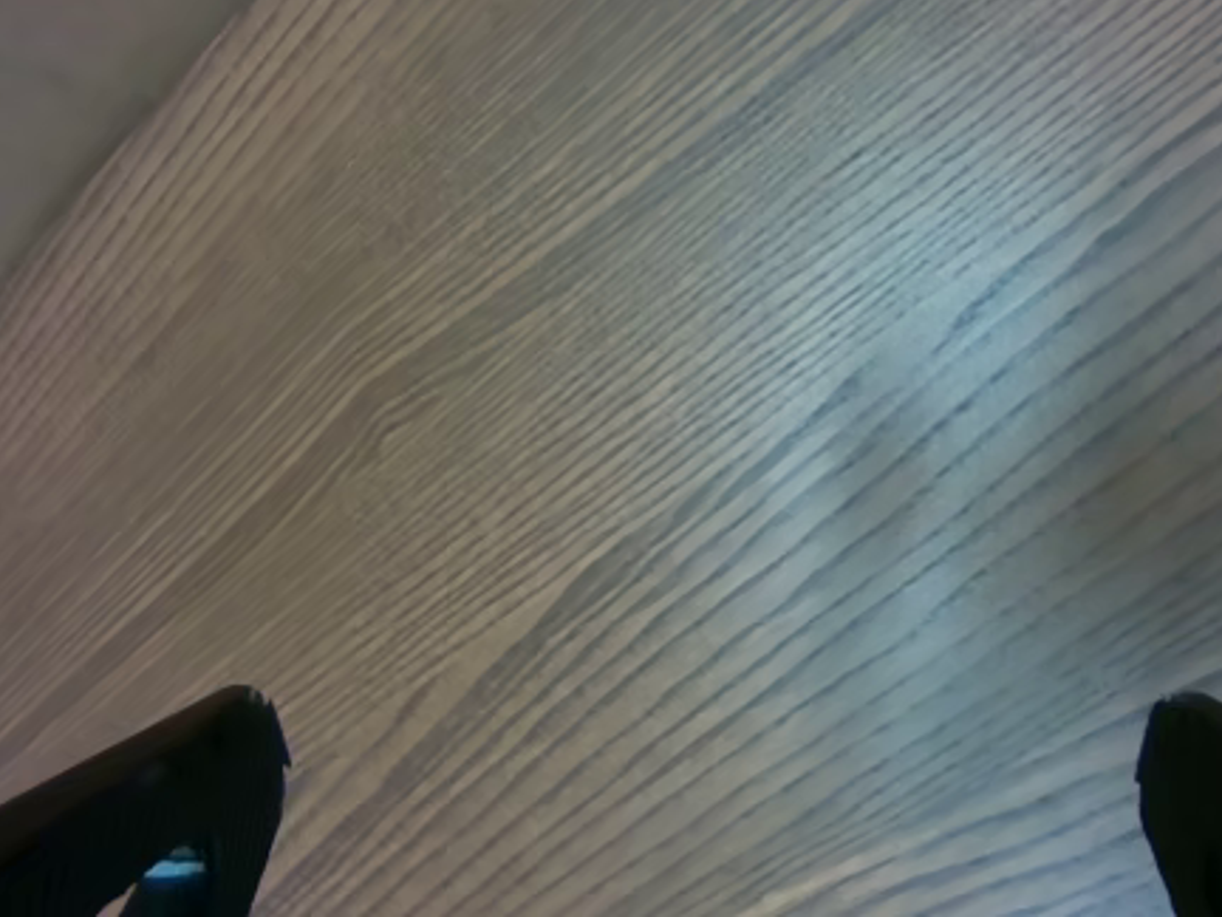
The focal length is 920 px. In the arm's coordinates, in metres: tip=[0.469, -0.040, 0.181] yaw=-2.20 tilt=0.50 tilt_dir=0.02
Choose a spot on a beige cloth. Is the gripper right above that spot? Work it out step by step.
Beige cloth: pixel (18, 12)
Going straight down, the gripper lands at: (910, 503)
Error right in the image ≈ -0.291 m
Error up in the image ≈ 0.157 m
Image right, in the arm's axes = (cos(yaw), sin(yaw)) = (cos(-2.20), sin(-2.20)) = (-0.589, -0.808)
Image up, in the arm's axes = (-sin(yaw), cos(yaw)) = (0.808, -0.589)
Move = error right · image right + error up · image up = -0.291 · (-0.589, -0.808) + 0.157 · (0.808, -0.589) = (0.298, 0.143) m
Goal = tip + move = (0.469, -0.040) + (0.298, 0.143) = (0.767, 0.103) m
Distance to move = √(0.298² + 0.143²) = 0.331 m
Lined up (within 0.02 m)? 0.331 ≥ 0.02, so no
